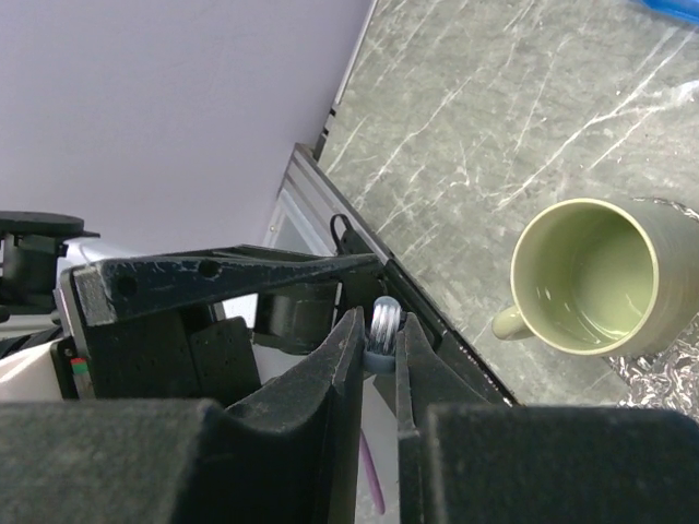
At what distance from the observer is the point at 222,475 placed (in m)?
0.042

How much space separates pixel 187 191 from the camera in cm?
69.1

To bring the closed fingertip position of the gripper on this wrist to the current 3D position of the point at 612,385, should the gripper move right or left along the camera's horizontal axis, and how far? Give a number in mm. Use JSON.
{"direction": "right", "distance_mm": 180}

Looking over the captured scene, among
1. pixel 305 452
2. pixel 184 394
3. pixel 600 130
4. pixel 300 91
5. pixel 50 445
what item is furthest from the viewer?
pixel 300 91

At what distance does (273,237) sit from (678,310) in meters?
0.620

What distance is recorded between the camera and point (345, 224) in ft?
1.953

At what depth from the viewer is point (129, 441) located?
0.033m

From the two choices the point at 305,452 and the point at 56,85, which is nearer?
the point at 305,452

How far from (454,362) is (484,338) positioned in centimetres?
4.4

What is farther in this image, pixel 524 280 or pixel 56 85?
pixel 56 85

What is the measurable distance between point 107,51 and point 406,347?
57.8 centimetres

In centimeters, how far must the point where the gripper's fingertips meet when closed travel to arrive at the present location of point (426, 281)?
34.6

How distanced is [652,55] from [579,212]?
0.138 meters

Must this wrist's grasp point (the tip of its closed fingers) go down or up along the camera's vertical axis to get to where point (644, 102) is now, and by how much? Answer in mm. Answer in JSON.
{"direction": "up", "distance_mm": 131}

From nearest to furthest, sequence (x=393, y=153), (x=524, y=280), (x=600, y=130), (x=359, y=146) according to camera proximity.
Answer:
1. (x=524, y=280)
2. (x=600, y=130)
3. (x=393, y=153)
4. (x=359, y=146)

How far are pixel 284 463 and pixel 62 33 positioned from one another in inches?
24.03

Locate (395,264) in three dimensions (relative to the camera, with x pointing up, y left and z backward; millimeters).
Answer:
(-3, -53, -530)

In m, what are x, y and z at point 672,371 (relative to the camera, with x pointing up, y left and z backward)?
(-0.059, -0.173, -0.235)

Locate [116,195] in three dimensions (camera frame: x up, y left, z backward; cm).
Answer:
(8.6, 30.2, -65.1)

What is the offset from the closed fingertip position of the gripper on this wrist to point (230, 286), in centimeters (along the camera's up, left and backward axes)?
(0.8, 5.9, -5.3)

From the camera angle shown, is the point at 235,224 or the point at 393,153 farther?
the point at 235,224

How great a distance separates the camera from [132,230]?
0.691 m

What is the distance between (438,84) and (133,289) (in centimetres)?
39.8

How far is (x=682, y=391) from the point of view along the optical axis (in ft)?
0.759

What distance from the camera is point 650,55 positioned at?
0.309m

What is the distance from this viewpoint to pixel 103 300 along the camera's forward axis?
170 mm

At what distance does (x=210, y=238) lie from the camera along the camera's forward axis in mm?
754
